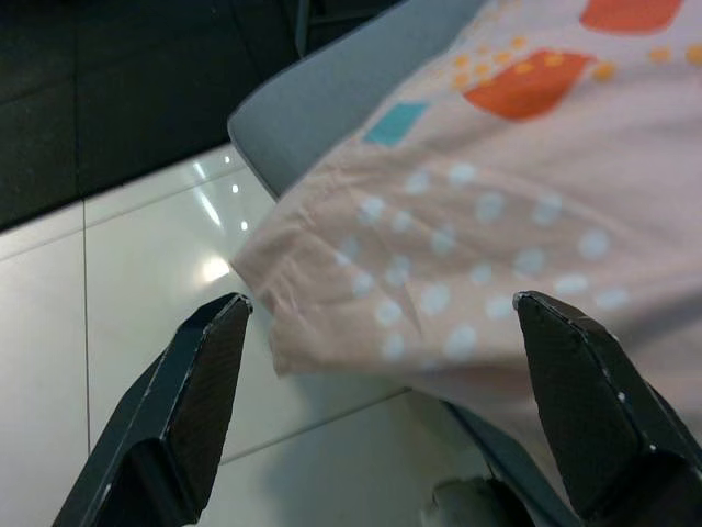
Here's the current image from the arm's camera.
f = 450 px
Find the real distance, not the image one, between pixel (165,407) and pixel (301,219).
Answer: 246 mm
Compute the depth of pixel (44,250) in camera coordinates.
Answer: 926 mm
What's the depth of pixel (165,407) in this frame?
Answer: 72 mm
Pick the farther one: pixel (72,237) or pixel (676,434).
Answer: pixel (72,237)
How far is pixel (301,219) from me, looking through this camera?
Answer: 312 mm
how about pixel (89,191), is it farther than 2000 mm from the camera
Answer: no
